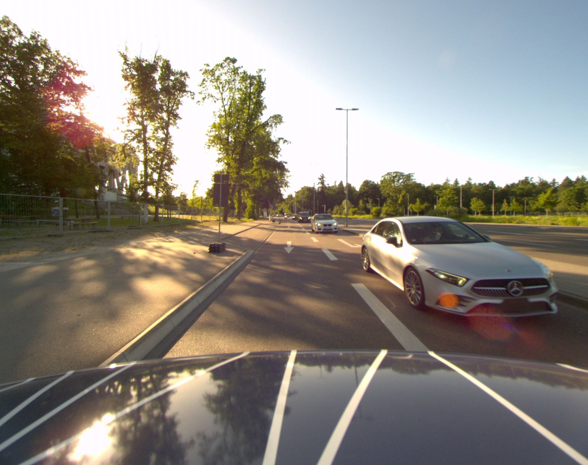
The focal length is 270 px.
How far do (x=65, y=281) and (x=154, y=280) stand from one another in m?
1.86

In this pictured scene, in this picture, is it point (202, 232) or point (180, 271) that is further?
point (202, 232)

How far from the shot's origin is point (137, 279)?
645cm

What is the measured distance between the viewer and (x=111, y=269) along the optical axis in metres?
7.35

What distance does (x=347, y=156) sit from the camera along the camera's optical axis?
88.5 feet

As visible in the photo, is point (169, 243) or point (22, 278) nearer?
point (22, 278)

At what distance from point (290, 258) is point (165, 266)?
172 inches

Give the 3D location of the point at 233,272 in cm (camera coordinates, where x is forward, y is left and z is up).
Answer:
(783, 172, -113)

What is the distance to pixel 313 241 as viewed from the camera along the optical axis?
16081 mm

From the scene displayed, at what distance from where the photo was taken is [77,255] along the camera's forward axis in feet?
31.3

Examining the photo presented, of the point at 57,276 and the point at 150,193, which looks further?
the point at 150,193

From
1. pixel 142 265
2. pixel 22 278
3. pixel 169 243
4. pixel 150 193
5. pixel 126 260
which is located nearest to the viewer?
pixel 22 278

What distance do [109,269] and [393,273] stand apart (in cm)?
722

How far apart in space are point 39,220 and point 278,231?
64.0ft

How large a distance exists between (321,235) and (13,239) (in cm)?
1696

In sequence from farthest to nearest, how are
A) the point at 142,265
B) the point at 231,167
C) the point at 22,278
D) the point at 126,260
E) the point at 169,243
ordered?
the point at 231,167 → the point at 169,243 → the point at 126,260 → the point at 142,265 → the point at 22,278

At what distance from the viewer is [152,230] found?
64.8 ft

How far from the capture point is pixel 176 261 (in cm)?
875

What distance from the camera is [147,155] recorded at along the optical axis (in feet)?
88.5

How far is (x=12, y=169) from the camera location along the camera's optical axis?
26327 millimetres

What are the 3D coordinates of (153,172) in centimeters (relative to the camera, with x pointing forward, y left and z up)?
(3191, 1695, 727)

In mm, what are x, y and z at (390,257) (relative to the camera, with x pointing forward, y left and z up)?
(5172, -1874, -474)

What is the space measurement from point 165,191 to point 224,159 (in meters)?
7.87
